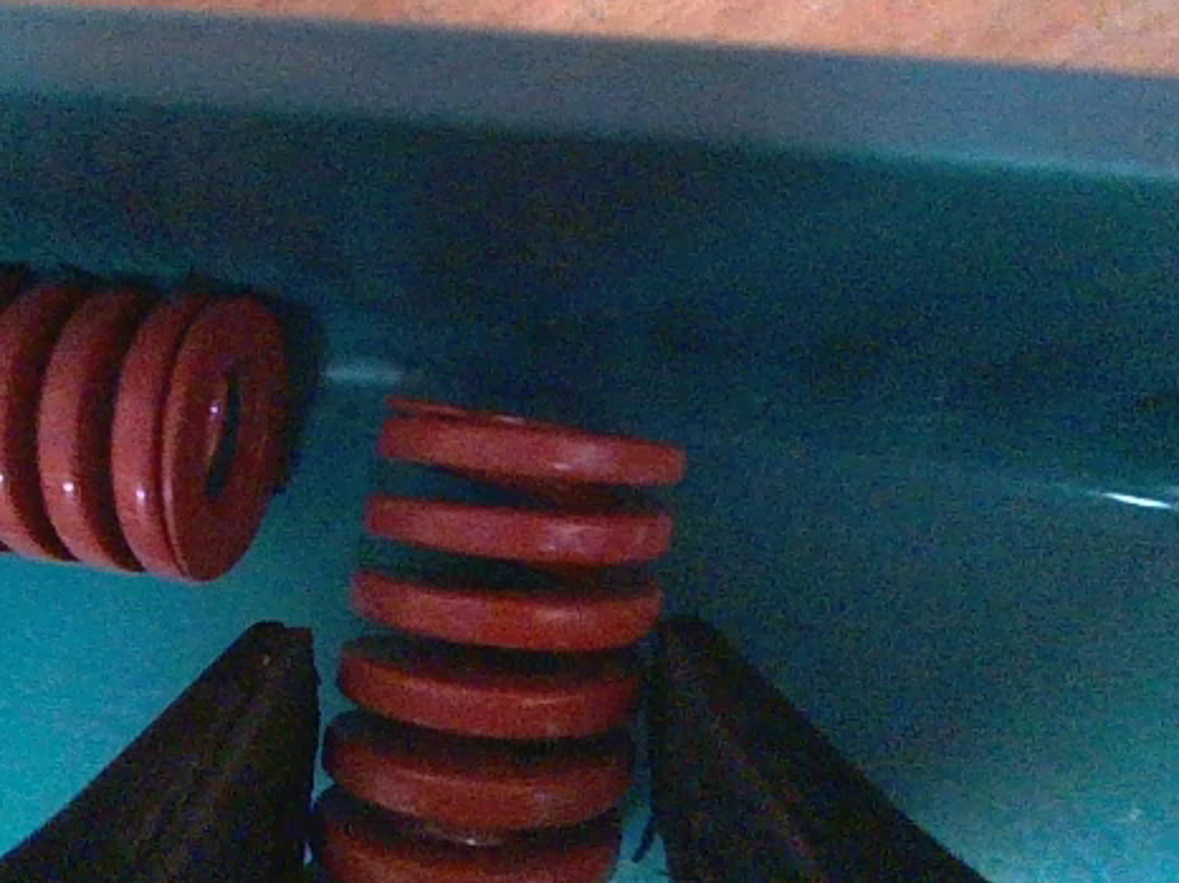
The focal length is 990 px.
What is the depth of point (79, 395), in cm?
8.9
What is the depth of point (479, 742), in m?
0.09
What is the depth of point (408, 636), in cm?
9.1
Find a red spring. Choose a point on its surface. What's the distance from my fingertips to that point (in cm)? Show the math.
Where the fingertips would meet: at (486, 668), depth ≈ 9.6 cm
Red spring: at (507, 613), depth ≈ 8.3 cm
Forward = object depth - fingertip depth = 8.3 - 9.6 = -1.3 cm
Right of the fingertips ≈ 0.2 cm
Down from the fingertips ≈ -0.9 cm
Total distance = sqrt(forward^2 + right^2 + down^2) = sqrt((-1.3)^2 + 0.2^2 + (-0.9)^2) = 1.6 cm
